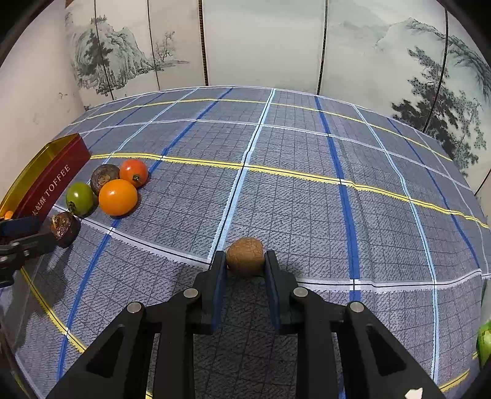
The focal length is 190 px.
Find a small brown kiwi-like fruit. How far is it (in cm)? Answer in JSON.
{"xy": [244, 254], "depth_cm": 10.7}
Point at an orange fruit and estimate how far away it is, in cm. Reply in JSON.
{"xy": [118, 197], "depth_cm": 13.9}
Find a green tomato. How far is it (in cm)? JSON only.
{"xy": [84, 195], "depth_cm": 14.3}
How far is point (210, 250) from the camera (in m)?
0.14
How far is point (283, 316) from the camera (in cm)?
6.3
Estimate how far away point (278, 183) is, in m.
0.18
